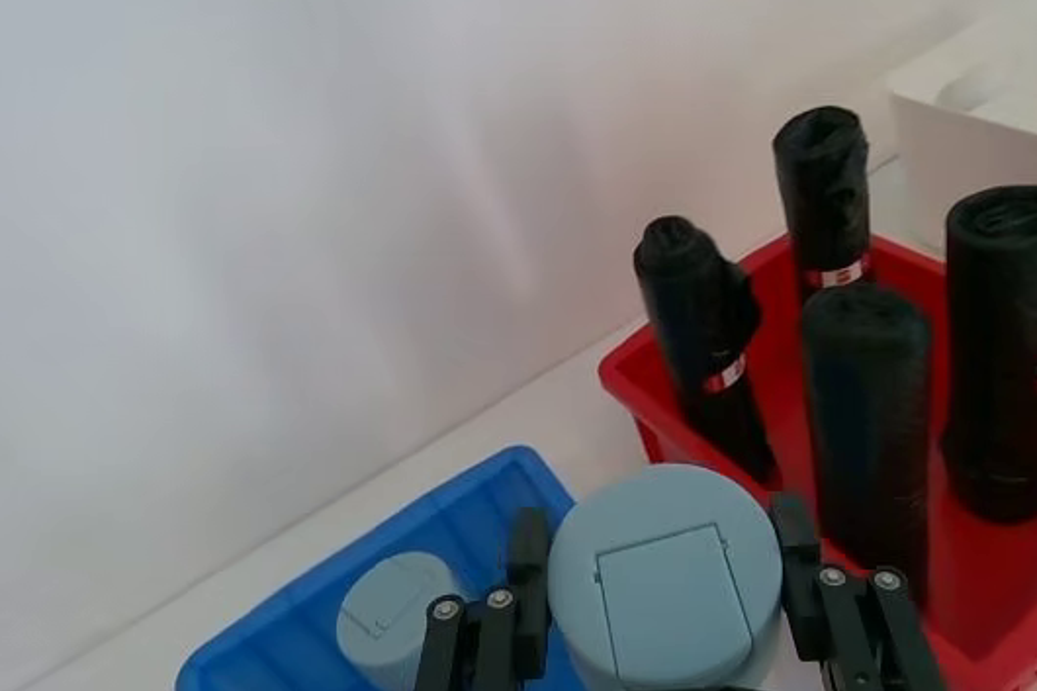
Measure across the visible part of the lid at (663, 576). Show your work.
True size ≈ 4.9 cm
Opposite edges: (548, 576), (781, 576)
Size in the image = 781 - 548 = 233 px
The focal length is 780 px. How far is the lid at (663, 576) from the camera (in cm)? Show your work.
Distance = focal length · true size / size in the image = 780 · 4.9 / 233 = 16.4 cm
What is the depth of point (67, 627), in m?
0.411
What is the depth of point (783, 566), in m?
0.161
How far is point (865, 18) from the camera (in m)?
0.560
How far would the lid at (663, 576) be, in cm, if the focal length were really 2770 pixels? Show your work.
Distance = focal length · true size / size in the image = 2770 · 4.9 / 233 = 58.3 cm
